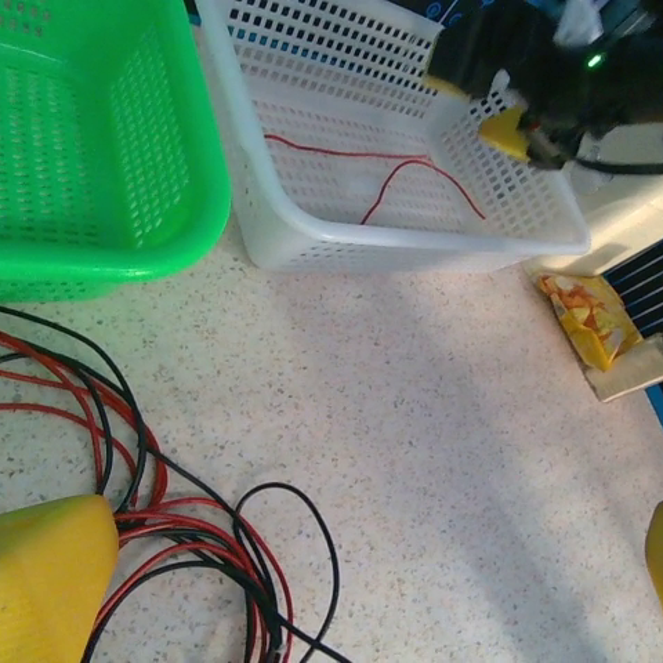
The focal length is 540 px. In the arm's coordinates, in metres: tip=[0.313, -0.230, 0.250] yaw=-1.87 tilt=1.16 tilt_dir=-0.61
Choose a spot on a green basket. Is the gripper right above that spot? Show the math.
Green basket: pixel (78, 171)
Spot straight below the gripper: (98, 623)
Offset right in the picture ≈ -0.087 m
Offset up in the picture ≈ 0.257 m
Picture right, in the arm's axes = (cos(yaw), sin(yaw)) = (cos(-1.87), sin(-1.87)) = (-0.295, -0.956)
Picture up, in the arm's axes = (-sin(yaw), cos(yaw)) = (0.956, -0.295)
Move = offset right × picture right + offset up × picture up = -0.087 × (-0.295, -0.956) + 0.257 × (0.956, -0.295) = (0.271, 0.007) m
Target = tip + move = (0.313, -0.230) + (0.271, 0.007) = (0.584, -0.223) m
Distance to move = √(0.271² + 0.007²) = 0.271 m
Lined up (within 0.02 m)? 0.271 ≥ 0.02, so no
